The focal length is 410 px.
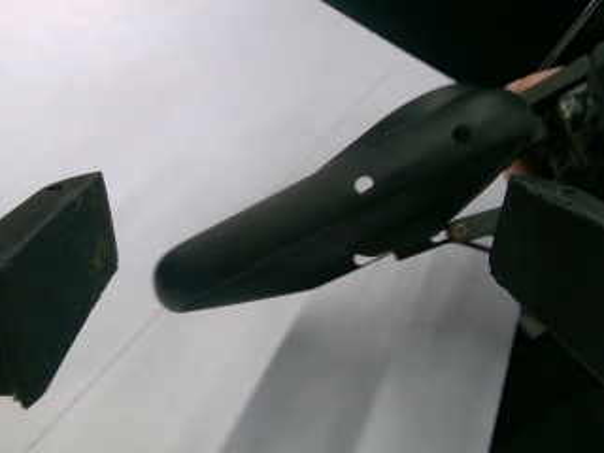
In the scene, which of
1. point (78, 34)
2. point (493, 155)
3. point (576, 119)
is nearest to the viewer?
point (493, 155)

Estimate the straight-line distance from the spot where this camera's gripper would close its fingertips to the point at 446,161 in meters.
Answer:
0.04

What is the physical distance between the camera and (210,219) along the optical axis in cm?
27.5

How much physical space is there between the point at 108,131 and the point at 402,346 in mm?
253

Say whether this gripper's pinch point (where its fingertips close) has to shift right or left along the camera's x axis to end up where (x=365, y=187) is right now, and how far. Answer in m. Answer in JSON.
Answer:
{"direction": "right", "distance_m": 0.021}

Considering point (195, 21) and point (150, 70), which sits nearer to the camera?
point (150, 70)

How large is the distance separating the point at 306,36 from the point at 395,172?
0.37 metres

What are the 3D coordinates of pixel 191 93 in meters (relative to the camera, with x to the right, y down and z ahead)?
(-0.093, -0.112, 0.338)

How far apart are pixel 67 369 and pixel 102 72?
9.23 inches

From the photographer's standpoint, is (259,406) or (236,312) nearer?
(259,406)

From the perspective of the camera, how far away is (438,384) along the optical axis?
0.26 m

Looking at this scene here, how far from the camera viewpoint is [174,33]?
376 millimetres

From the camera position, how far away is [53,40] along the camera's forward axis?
32.2 cm

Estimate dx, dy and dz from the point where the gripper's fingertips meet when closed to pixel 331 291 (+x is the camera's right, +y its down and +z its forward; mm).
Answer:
(21, 48, 167)

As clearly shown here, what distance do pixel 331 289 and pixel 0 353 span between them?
0.23m

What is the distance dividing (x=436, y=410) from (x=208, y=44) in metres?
0.36

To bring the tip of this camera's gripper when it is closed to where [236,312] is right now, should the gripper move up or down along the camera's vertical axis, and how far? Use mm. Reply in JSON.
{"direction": "down", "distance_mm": 56}

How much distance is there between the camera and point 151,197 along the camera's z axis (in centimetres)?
27.0

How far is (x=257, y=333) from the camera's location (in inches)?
9.51

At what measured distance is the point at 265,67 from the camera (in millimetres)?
390

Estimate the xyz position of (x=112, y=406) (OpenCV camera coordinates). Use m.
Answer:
(-0.093, 0.089, 0.195)

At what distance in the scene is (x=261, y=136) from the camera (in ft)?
1.10

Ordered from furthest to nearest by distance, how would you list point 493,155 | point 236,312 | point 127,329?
1. point 236,312
2. point 127,329
3. point 493,155

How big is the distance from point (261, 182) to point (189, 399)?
161 mm

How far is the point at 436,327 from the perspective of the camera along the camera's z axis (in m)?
0.29

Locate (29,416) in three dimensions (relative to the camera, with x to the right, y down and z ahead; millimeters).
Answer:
(-127, 88, 182)

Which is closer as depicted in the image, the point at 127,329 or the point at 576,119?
the point at 576,119
